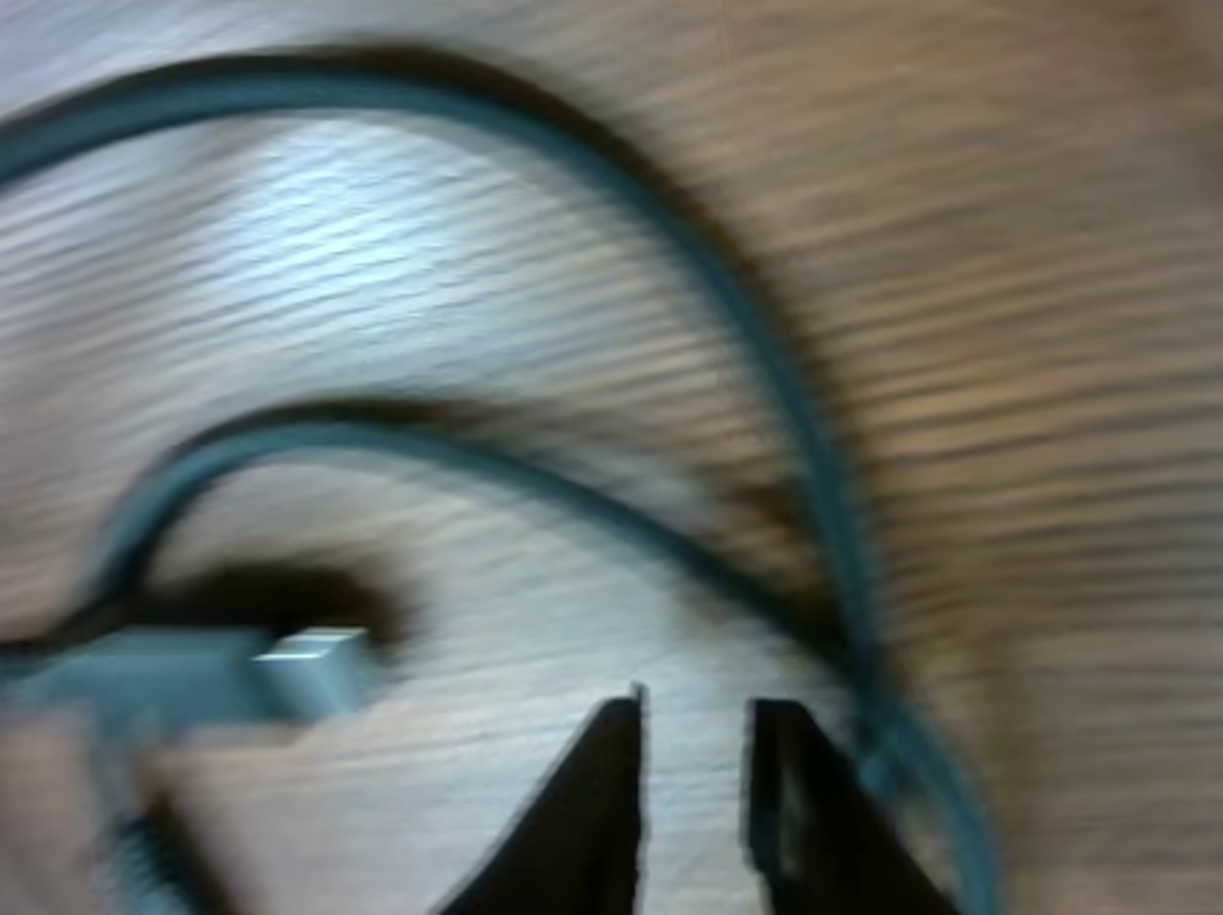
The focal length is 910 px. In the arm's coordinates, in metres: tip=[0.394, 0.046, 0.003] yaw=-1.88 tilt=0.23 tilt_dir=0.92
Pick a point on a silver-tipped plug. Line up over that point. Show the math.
Silver-tipped plug: at (292, 664)
Going straight down, the gripper lands at: (729, 670)
Gap right in the picture ≈ -0.050 m
Gap up in the picture ≈ 0.000 m
Picture right, in the arm's axes = (cos(yaw), sin(yaw)) = (cos(-1.88), sin(-1.88)) = (-0.304, -0.953)
Picture up, in the arm's axes = (-sin(yaw), cos(yaw)) = (0.953, -0.304)
Move = gap right · picture right + gap up · picture up = -0.050 · (-0.304, -0.953) + 0.000 · (0.953, -0.304) = (0.015, 0.048) m
New position = tip + move = (0.394, 0.046) + (0.015, 0.048) = (0.409, 0.094) m
Length of the move = √(0.015² + 0.048²) = 0.050 m
Lined up before the move (within 0.02 m)? 0.050 ≥ 0.02, so no
